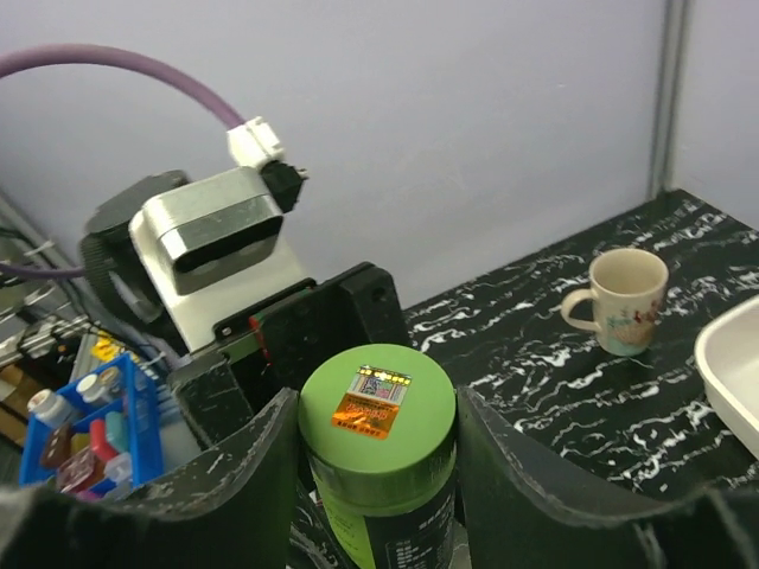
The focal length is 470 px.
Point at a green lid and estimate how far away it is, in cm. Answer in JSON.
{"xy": [370, 471], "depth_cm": 12.5}
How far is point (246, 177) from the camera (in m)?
0.161
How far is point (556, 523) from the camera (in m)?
0.068
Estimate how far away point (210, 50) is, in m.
0.578
